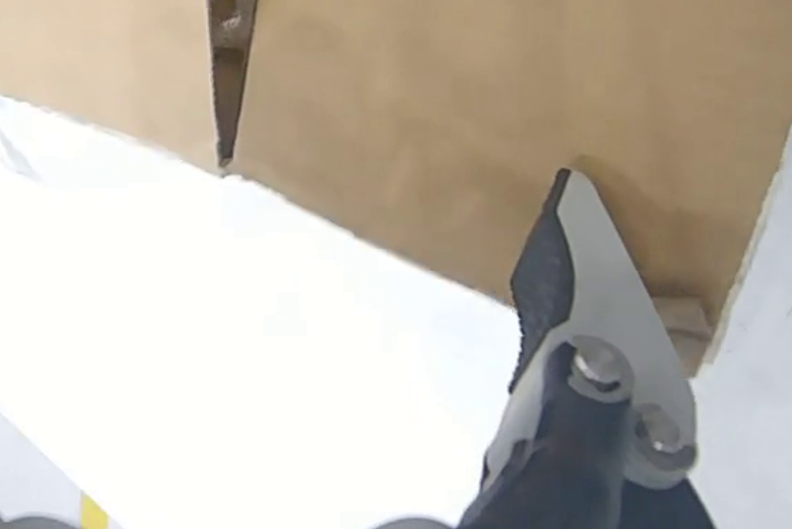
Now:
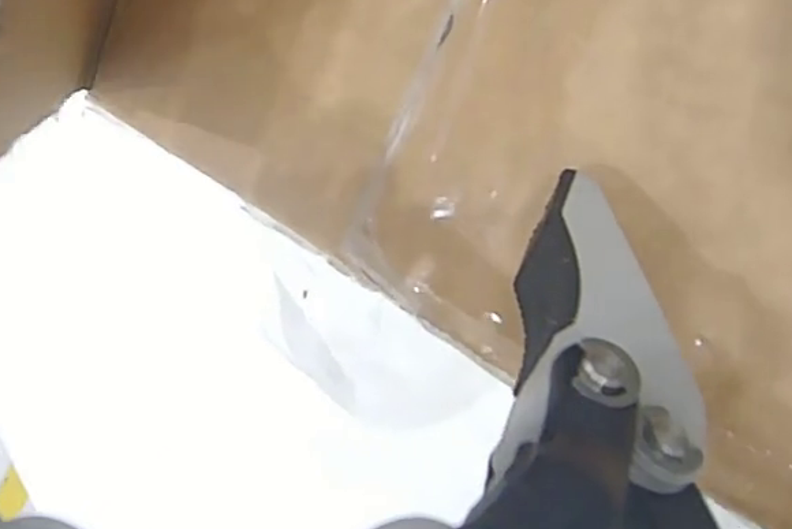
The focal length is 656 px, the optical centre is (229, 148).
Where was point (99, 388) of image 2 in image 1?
[45, 310]
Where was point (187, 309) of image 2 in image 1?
[81, 203]
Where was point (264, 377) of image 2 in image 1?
[144, 219]
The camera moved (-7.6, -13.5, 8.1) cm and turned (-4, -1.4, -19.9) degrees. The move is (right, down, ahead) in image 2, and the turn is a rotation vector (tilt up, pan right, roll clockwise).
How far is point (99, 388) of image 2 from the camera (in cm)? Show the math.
In image 1: (45, 310)
Lens distortion: small
With the camera's turn undone = (45, 310) rotated by (4, 1.4, 19.9) degrees = (28, 194)
Shift in y = 194 - 388 = -194 px
Pixels from centre = 194 - 148 = 46 px
Depth = (focal length * move down - pixels from centre * move ahead) / shift = (656 * (-13.5) - 46 * 8.1) / (-194) = (-8856 - 372.6) / (-194) = -9228.6 / (-194) = 47.6 cm
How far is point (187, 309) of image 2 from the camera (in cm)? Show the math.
In image 1: (81, 203)
Lens distortion: small
With the camera's turn undone = (81, 203) rotated by (4, 1.4, 19.9) degrees = (96, 107)
Shift in y = 107 - 309 = -202 px
Pixels from centre = 107 - 148 = -41 px
Depth = (focal length * move down - pixels from centre * move ahead) / shift = (656 * (-13.5) - (-41) * 8.1) / (-202) = (-8856 - (-332.1)) / (-202) = -8523.9 / (-202) = 42.2 cm
